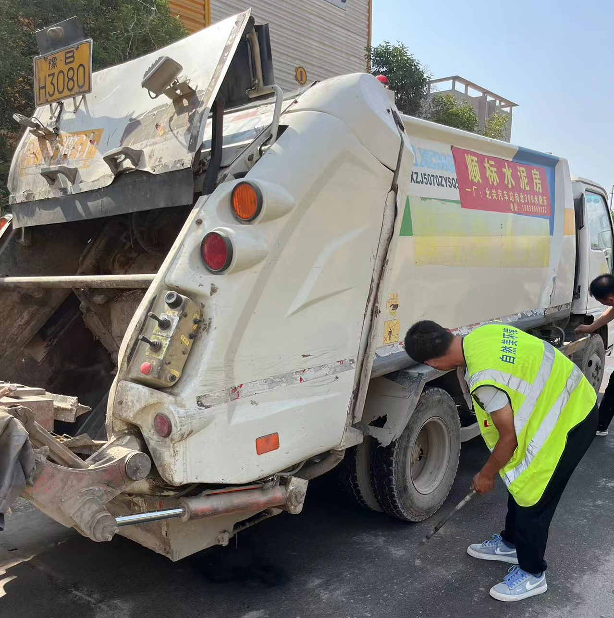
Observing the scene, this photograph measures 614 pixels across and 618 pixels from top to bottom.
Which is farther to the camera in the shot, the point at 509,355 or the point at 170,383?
the point at 509,355

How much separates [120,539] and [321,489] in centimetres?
145

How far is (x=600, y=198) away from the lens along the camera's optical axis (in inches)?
262

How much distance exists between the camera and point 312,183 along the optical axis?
8.73ft

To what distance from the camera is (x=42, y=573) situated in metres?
3.14

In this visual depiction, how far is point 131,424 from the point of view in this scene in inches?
94.9

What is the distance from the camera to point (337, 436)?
296 cm

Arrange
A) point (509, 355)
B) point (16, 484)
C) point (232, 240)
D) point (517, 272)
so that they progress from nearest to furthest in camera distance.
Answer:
point (16, 484), point (232, 240), point (509, 355), point (517, 272)

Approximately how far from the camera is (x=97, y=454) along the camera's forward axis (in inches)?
90.7

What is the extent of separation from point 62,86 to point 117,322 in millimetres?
1362

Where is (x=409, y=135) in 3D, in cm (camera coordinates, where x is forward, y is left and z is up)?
(356, -61, 103)

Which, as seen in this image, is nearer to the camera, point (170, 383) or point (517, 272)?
point (170, 383)

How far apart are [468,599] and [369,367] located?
4.11 ft

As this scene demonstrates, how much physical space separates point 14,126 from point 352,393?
248 inches

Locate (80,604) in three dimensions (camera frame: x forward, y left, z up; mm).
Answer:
(2875, 1086, -1416)

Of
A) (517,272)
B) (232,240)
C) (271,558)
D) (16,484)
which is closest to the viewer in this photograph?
(16,484)

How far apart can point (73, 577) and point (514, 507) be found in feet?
7.73

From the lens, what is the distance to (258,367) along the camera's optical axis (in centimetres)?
253

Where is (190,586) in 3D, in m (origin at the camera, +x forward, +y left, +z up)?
(3.07, 0.60, -1.42)

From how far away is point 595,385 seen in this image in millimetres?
6559

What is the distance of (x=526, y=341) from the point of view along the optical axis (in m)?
2.92

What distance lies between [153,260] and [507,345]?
230cm

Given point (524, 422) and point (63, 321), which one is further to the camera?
point (63, 321)
